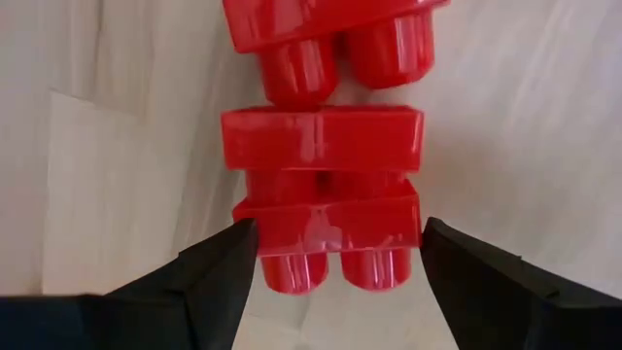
Where along the depth axis is point (66, 235), counting from the camera (centimeters)? A rough figure will do.

around 15 centimeters

Estimate the real-world distance between point (349, 225) and point (431, 299). I need it in centimeters. A rough figure will do.

around 6 centimeters

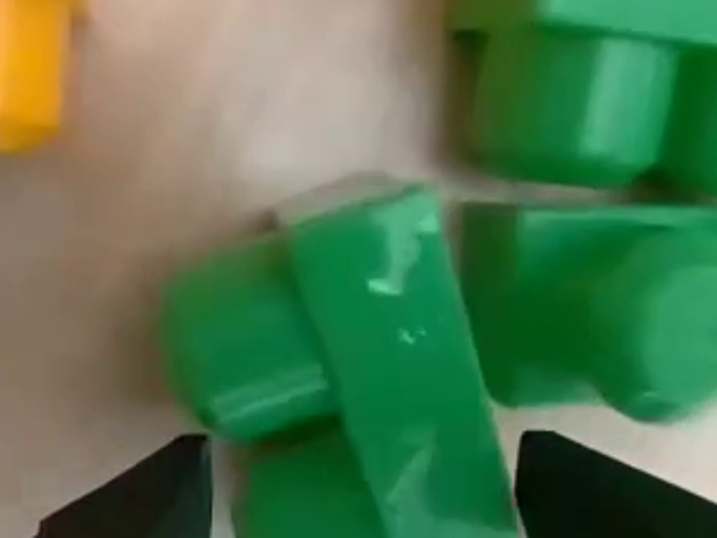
Where along the depth axis is point (182, 251), counting from the camera (centimeters)? A rough figure will do.

around 12 centimeters

Estimate the real-world distance between point (591, 524) and point (275, 124). I need it in centimeters. A rough figure will do.

around 7 centimeters

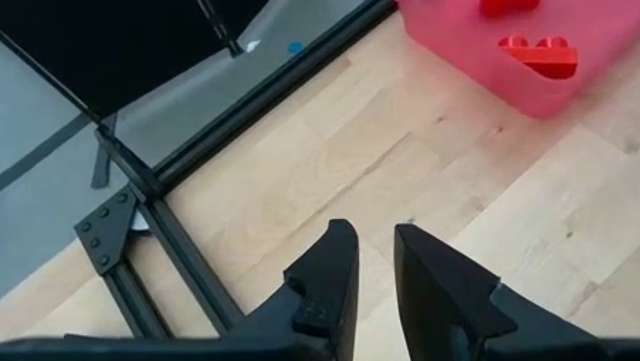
Where along the depth axis is point (257, 181), counting from the camera (centimeters)? A rough figure will do.

around 43 centimeters

Estimate the real-world distance between point (457, 49) and point (257, 181). I need it in centimeters. A rough figure will do.

around 22 centimeters

